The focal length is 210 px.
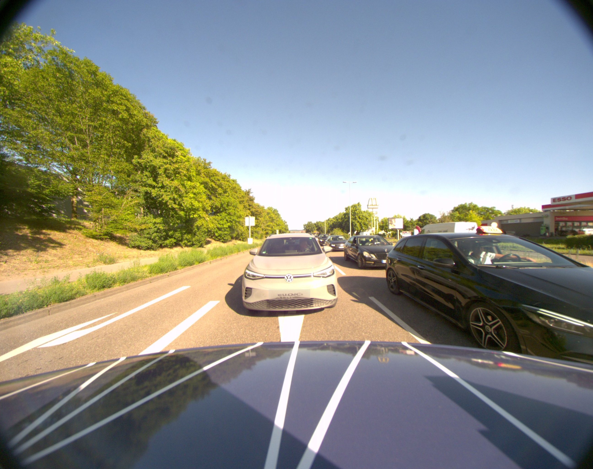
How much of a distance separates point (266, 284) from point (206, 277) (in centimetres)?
636

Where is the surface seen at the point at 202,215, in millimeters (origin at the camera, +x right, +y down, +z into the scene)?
(-9483, -2081, 20718)

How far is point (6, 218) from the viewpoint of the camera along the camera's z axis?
35.6 feet

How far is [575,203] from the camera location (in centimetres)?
2825

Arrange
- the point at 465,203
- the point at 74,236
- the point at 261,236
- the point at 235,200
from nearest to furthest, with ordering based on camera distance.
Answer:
the point at 74,236, the point at 235,200, the point at 261,236, the point at 465,203

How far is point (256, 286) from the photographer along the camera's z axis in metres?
3.76

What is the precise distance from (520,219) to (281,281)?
55270 mm

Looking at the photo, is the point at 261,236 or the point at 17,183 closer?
the point at 17,183

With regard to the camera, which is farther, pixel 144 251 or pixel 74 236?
pixel 144 251

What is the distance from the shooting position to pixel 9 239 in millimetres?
9408

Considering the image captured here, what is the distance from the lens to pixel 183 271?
995 cm

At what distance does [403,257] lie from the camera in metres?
4.84

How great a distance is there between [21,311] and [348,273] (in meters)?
8.99

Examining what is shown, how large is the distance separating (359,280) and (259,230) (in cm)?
5028

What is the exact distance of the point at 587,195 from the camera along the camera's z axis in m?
25.0

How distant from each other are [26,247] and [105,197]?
7549 millimetres

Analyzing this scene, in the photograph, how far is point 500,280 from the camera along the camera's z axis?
282 centimetres

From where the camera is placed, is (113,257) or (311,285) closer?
(311,285)

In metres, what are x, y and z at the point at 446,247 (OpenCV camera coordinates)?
(2.61, 0.19, 3.65)

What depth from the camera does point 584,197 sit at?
25270 mm

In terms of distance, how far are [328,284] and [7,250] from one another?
13588 mm

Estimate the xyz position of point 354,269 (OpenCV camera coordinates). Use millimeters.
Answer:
(2664, 1521, 9751)

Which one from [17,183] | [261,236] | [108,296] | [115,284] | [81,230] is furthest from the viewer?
[261,236]
